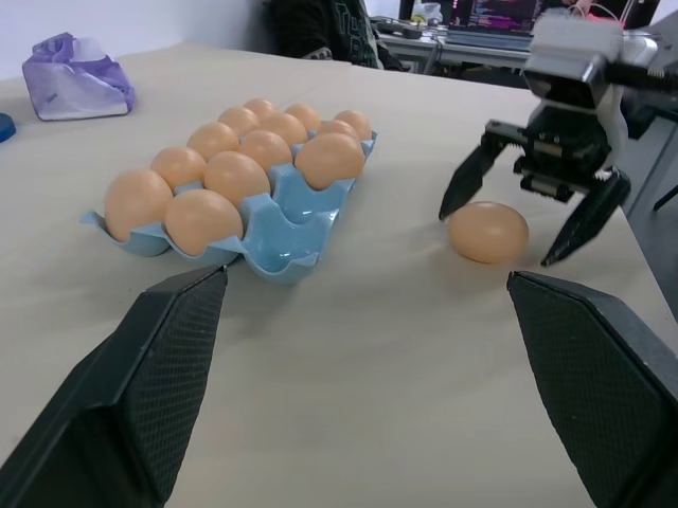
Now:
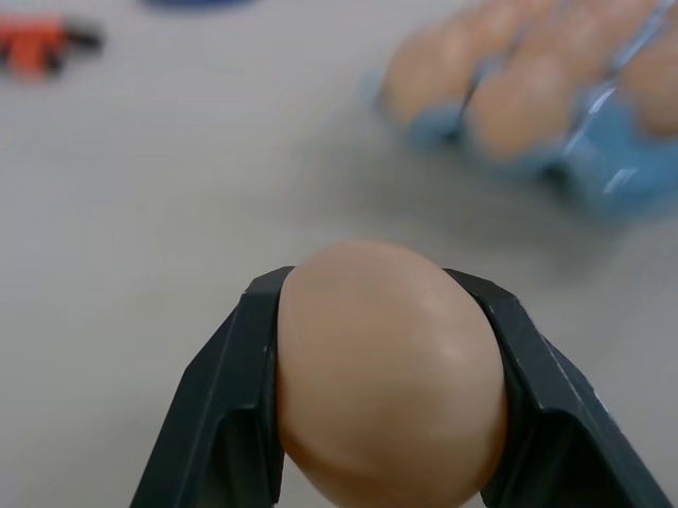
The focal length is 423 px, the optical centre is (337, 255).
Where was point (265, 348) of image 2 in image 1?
on the gripper
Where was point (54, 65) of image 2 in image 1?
out of view
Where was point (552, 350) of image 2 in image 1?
on the gripper
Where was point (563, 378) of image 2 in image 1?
on the gripper
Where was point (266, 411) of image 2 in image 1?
on the gripper
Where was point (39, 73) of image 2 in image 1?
out of view
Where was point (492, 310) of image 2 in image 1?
on the gripper
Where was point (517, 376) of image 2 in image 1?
on the gripper
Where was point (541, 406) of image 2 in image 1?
on the gripper
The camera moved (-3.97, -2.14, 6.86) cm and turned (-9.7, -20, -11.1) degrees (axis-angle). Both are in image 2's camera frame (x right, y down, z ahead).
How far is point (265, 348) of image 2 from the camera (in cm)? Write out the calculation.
Match in image 1: it moves with the camera, so can't triangulate
Estimated depth ~ 6.3 cm
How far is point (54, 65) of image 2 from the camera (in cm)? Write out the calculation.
Match in image 1: out of view, so can't triangulate
Estimated depth ~ 28.6 cm
